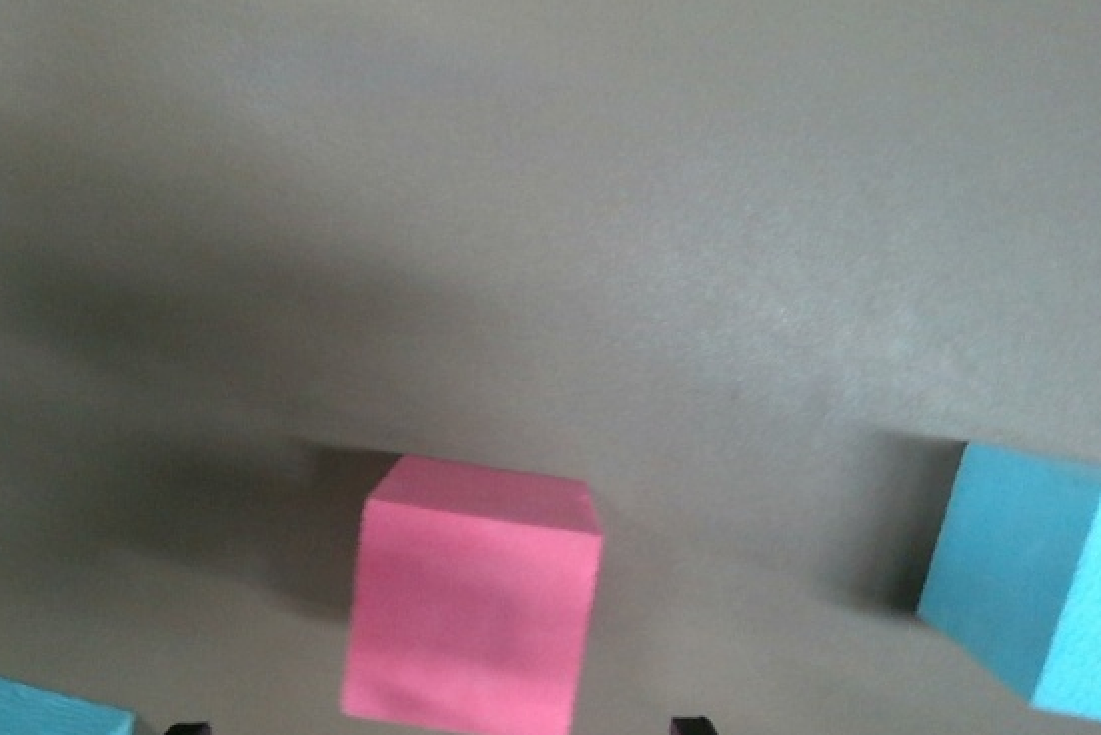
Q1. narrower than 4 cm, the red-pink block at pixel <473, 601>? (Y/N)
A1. N

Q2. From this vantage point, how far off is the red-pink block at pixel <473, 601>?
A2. Close to 19.8 cm.

